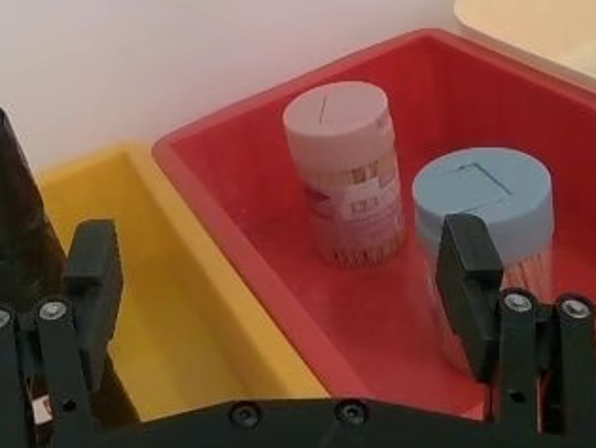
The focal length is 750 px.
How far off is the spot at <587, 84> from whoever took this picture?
0.371 metres
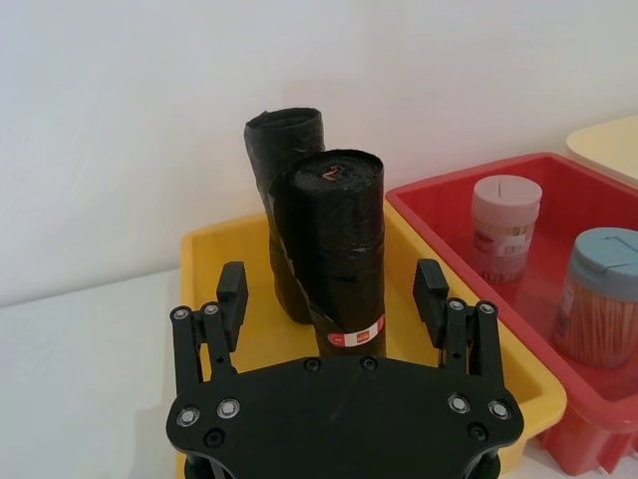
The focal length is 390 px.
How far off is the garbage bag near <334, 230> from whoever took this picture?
0.178 metres
